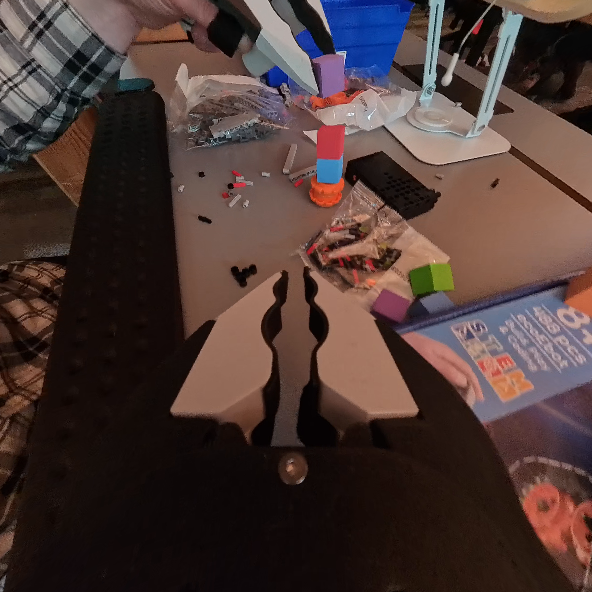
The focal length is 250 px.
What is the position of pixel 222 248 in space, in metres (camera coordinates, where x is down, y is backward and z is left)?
(-0.052, -0.273, 0.080)

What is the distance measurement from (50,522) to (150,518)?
173mm

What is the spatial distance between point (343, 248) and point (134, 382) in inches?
8.63

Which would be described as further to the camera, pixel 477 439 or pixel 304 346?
pixel 304 346

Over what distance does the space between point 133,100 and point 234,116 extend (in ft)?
0.581

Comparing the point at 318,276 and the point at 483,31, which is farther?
the point at 483,31

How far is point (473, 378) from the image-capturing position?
0.484ft

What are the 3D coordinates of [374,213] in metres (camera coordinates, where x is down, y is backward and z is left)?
(-0.092, -0.277, -0.087)

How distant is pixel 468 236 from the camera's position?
0.290 meters

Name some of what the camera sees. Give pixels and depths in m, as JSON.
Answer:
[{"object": "black studded panel", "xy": [121, 224], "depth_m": 0.258}, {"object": "blue kit box", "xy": [512, 352], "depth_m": 0.156}, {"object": "black perforated plate", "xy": [394, 186], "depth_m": 0.300}, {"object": "blue cube", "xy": [329, 170], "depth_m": 0.274}, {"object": "red cube", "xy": [330, 141], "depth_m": 0.254}, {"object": "orange gear", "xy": [326, 194], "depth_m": 0.291}]

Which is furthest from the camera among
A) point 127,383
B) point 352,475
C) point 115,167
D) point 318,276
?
point 115,167

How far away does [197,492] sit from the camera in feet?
0.151

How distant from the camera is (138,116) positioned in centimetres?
37.4

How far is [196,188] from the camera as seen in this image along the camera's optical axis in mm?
324

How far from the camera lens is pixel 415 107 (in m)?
0.450

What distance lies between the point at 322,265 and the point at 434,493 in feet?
0.727

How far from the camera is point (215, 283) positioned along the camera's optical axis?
9.79 inches

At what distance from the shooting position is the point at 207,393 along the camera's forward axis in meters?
0.068
